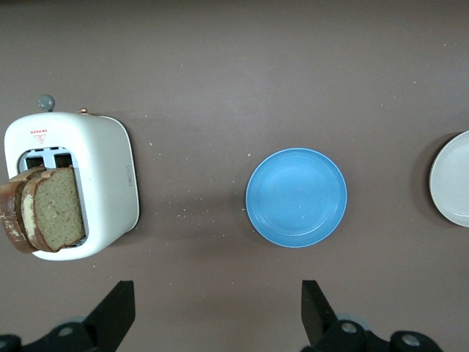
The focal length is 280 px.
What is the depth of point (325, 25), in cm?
53.4
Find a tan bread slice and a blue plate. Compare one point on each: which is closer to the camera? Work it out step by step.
Tan bread slice: pixel (51, 209), depth: about 37.0 cm
Blue plate: pixel (297, 188), depth: about 57.1 cm
Comparison: 37.0 < 57.1
Closer to the camera: tan bread slice
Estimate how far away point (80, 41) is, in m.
0.537
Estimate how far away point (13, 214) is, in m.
0.345
